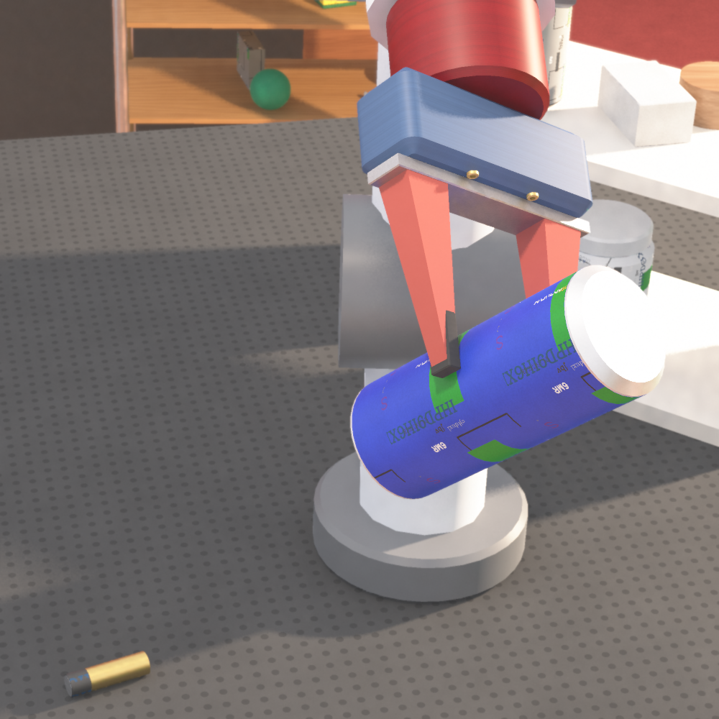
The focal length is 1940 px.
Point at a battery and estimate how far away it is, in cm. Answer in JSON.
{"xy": [107, 674], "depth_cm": 115.8}
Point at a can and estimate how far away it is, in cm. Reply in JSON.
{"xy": [511, 384], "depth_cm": 73.7}
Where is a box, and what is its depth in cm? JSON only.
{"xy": [646, 103], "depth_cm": 137.0}
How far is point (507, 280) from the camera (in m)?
1.15
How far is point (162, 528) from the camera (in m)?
1.30
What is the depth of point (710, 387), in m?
1.45
